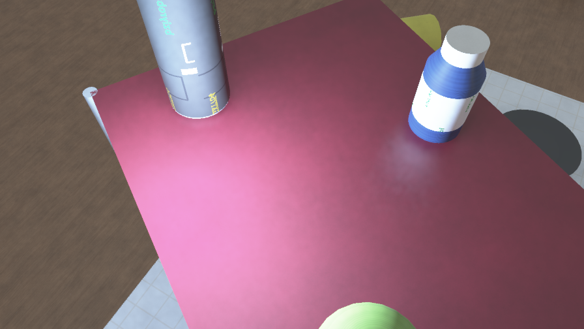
Please tell me the depth of point (554, 141) as seen from the camera.
From where the picture was taken, point (554, 141) is about 103.0 cm away.
Tell me the distance from the viewpoint to point (570, 145).
Measured from the camera, point (570, 145) is 101.4 cm away.
As seen in the photo, which lies farther from the camera: point (176, 288) or point (272, 141)?
From the camera's viewpoint, the farther of point (176, 288) and point (272, 141) is point (272, 141).
Estimate the true distance between point (176, 288) and the bottle at (450, 85).
The bottle at (450, 85) lies at a distance from point (176, 288) of about 23.9 cm.
Between point (220, 304) and point (570, 145), what's the distance?
The direct distance between point (220, 304) and point (570, 145) works out to 98.9 cm.
For the log: distance between point (272, 141) and point (39, 166)?
The distance separating point (272, 141) and point (39, 166) is roughly 168.9 cm.
